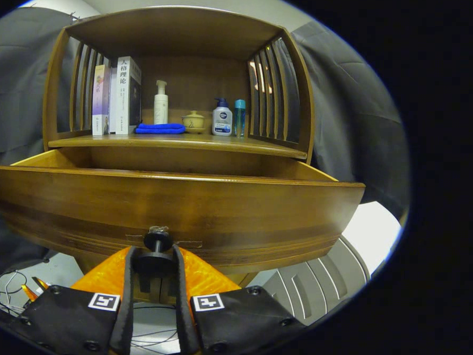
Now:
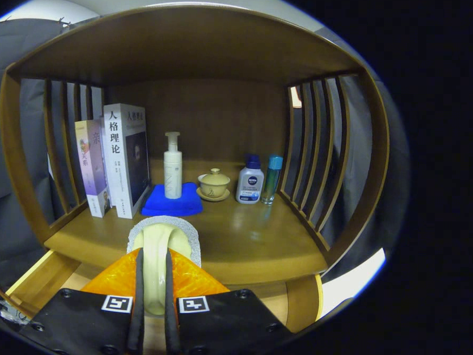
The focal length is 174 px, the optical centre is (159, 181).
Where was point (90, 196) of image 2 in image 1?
[96, 115]
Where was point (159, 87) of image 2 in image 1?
[153, 59]
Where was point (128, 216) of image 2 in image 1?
[124, 132]
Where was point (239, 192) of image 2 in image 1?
[214, 125]
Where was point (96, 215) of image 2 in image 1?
[97, 132]
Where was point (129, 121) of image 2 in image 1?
[133, 70]
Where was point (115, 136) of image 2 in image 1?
[124, 73]
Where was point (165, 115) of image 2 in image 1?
[156, 76]
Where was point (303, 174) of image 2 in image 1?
[264, 111]
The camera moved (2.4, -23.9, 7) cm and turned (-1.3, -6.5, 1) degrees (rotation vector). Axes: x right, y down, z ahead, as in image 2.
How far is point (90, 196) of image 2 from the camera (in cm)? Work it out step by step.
Match in image 1: (96, 115)
Lens distortion: too large to triangulate
Depth by eye ≈ 34.9 cm
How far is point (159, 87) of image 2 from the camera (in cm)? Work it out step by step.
Match in image 1: (153, 59)
Lens distortion: too large to triangulate
Depth by eye ≈ 41.7 cm
